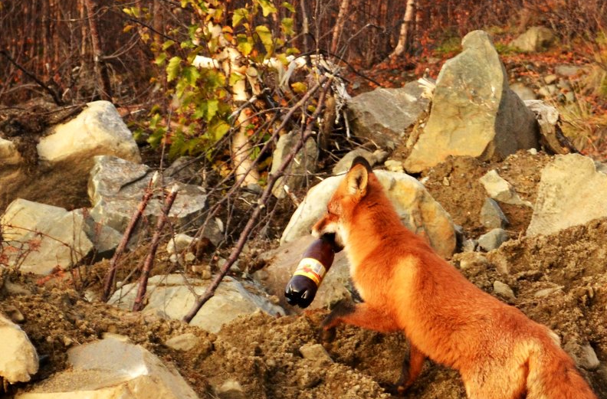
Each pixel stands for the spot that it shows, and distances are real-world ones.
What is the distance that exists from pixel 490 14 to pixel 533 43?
205cm

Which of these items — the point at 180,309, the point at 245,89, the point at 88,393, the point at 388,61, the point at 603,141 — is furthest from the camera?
the point at 388,61

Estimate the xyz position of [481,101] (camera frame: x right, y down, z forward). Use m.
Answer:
(1.89, -1.04, 10.26)

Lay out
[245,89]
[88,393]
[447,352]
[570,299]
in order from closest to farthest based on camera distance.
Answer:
1. [88,393]
2. [447,352]
3. [570,299]
4. [245,89]

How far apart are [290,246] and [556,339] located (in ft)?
11.4

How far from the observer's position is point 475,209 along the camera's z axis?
355 inches

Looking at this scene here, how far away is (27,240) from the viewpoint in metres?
7.85

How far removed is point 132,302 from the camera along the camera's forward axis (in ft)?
22.1

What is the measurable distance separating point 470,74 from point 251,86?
2394 millimetres

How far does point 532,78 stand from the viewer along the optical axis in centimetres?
1766

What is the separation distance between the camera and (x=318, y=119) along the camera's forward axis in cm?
1031

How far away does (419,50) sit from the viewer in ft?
65.4

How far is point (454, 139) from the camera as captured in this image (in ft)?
33.6

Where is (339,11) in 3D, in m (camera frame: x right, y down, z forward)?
(0.66, -3.45, 17.68)

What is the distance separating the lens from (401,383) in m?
4.75

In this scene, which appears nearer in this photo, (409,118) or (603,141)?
(409,118)

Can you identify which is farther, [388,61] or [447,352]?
[388,61]

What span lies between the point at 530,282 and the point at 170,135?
6.15 metres

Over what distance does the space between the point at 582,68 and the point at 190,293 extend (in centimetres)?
1291

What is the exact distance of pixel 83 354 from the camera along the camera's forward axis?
4.01 m

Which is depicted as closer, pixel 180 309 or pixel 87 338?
pixel 87 338

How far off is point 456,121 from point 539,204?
201 centimetres

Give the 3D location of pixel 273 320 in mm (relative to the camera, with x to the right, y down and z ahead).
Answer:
(-163, 671, 5257)
